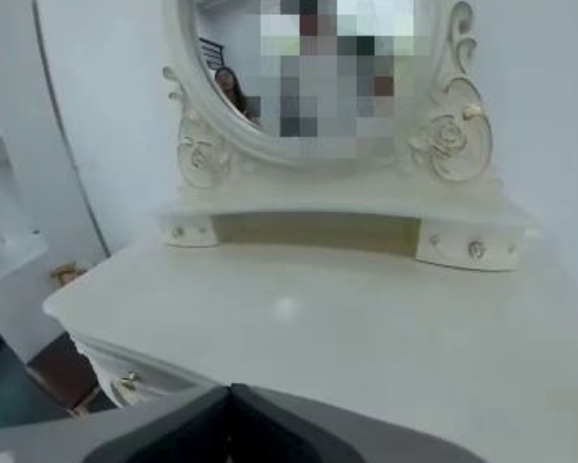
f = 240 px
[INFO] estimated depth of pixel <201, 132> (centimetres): 54.4
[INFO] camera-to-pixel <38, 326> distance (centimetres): 60.6
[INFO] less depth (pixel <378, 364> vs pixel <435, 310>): pixel <378, 364>
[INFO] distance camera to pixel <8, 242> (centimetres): 93.6
